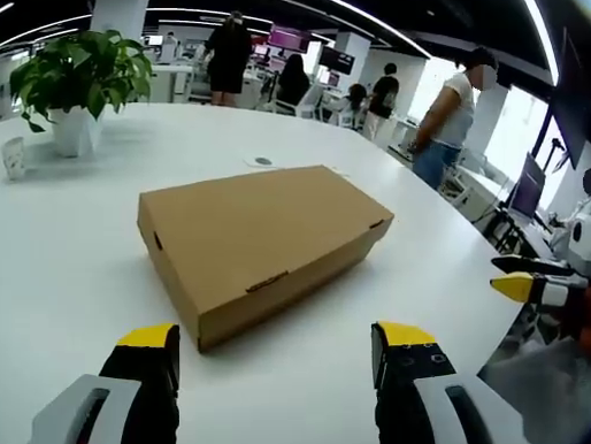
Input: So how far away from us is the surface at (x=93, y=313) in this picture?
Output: 17.7 cm.
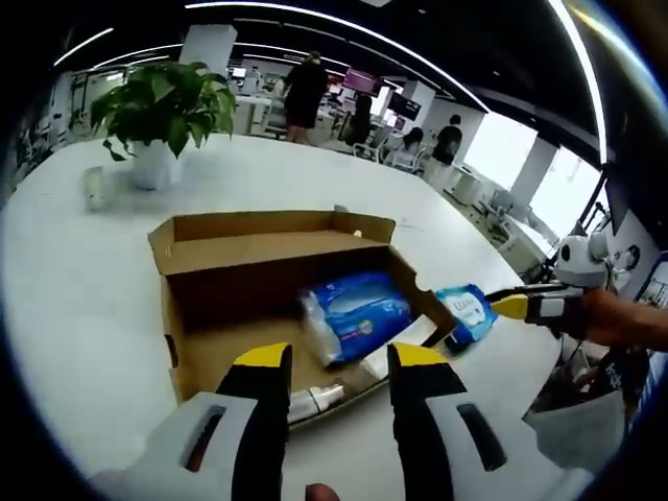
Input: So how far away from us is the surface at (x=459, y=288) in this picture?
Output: 39.4 cm.
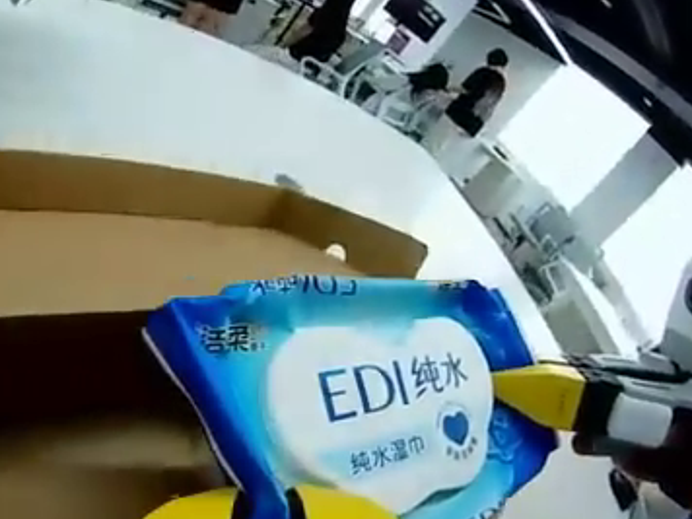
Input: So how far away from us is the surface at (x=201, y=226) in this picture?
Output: 29.7 cm.
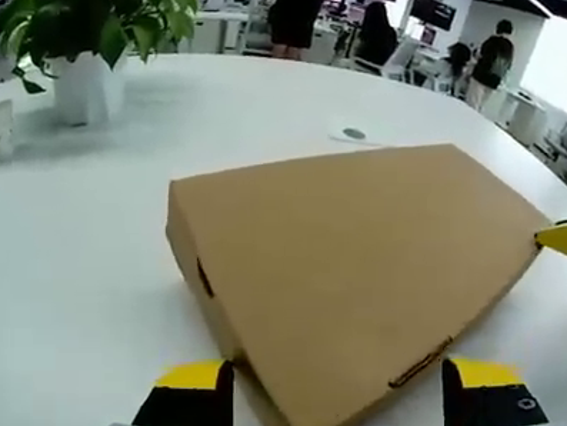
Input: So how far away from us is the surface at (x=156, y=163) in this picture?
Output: 35.4 cm.
